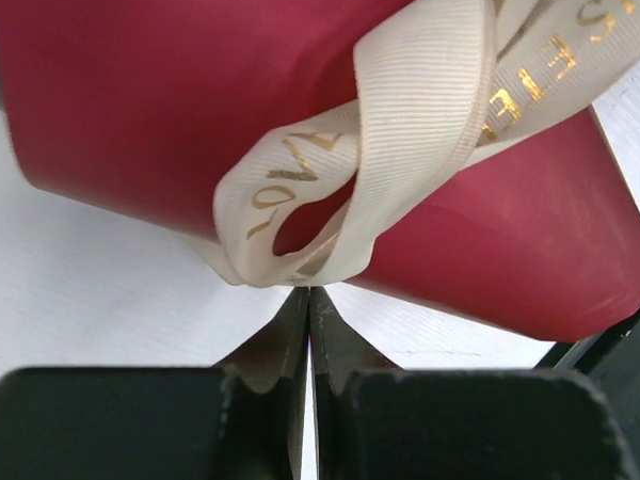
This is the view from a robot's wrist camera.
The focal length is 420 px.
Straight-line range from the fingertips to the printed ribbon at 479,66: 10 cm.
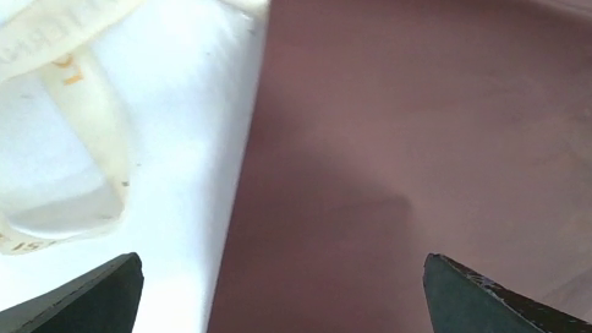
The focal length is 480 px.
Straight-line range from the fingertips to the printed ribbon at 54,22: 14 cm.
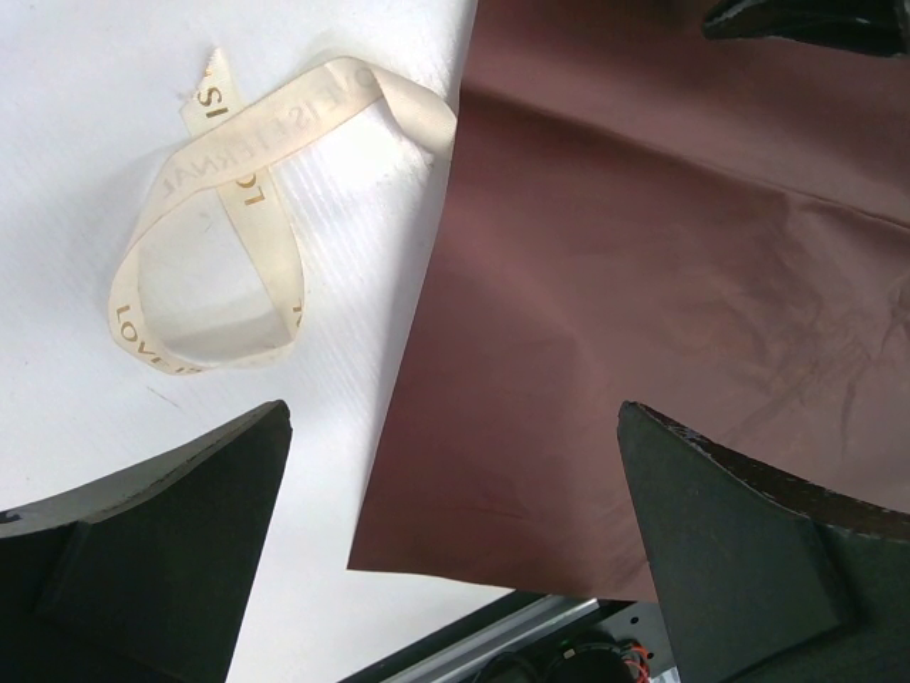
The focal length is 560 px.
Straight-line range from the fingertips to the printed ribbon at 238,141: 16 cm.
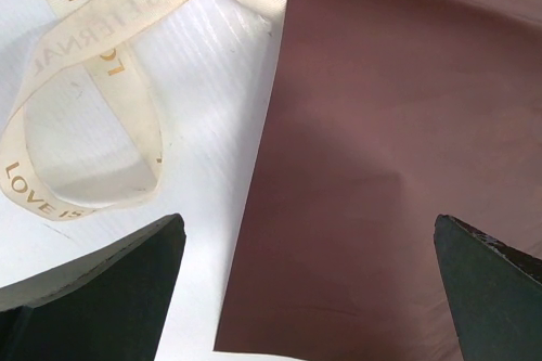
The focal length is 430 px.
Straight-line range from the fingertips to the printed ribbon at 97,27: 15 cm.
